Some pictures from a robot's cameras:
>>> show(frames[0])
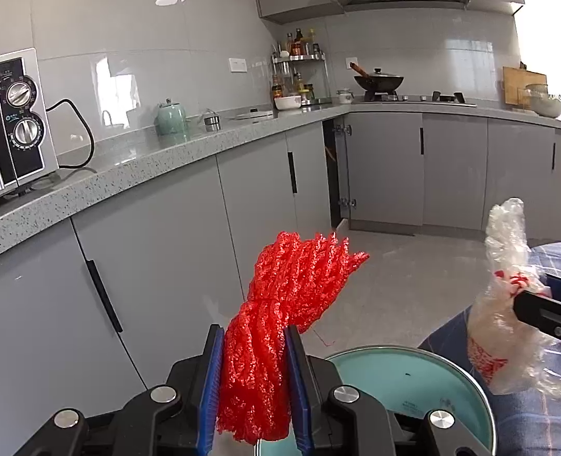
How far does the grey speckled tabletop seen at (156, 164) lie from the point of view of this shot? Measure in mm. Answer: 540 millimeters
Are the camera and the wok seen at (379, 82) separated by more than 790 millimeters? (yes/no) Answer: yes
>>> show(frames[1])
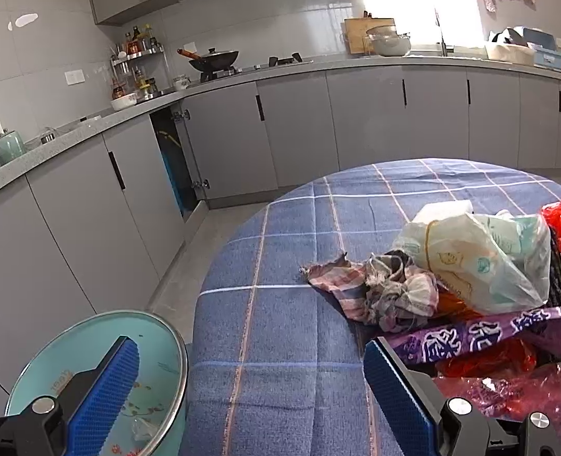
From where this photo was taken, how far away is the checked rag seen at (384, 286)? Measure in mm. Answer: 218 millimeters
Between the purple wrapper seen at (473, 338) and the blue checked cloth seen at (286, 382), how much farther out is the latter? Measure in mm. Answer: 31 millimeters
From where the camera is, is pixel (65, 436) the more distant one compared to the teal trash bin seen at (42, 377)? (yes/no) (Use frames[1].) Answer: no
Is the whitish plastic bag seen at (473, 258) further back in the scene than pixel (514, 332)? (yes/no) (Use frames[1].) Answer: yes
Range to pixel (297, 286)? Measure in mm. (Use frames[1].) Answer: 291 millimeters
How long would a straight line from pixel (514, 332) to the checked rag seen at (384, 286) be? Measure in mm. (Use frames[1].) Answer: 100 millimeters
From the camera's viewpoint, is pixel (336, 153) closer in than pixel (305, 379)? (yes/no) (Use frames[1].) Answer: no
